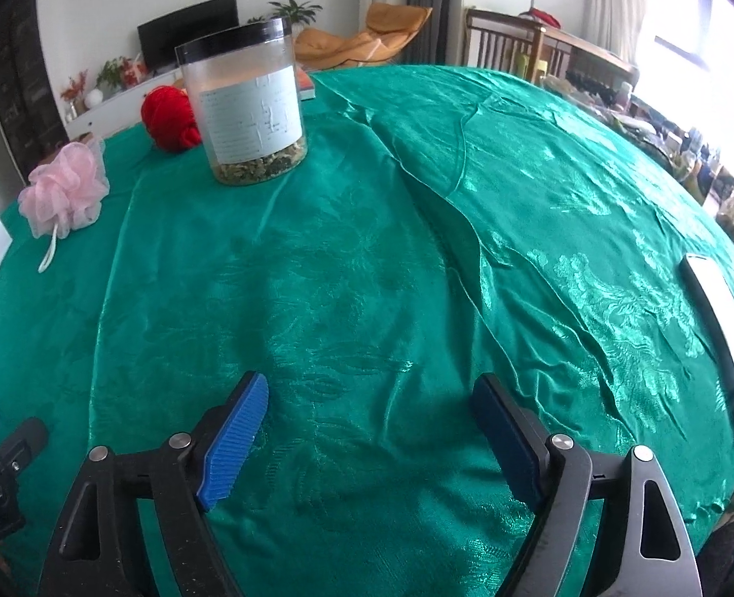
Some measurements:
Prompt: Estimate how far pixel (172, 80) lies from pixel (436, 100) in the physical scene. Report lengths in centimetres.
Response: 261.9 cm or so.

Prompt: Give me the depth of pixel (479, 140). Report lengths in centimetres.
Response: Roughly 25.4 cm from the viewpoint.

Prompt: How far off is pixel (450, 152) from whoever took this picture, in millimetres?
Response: Around 231 mm.

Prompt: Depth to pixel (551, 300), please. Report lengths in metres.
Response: It's about 0.141 m away.

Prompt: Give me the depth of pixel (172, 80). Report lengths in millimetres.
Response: 1690 mm.

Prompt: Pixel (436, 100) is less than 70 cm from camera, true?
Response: yes

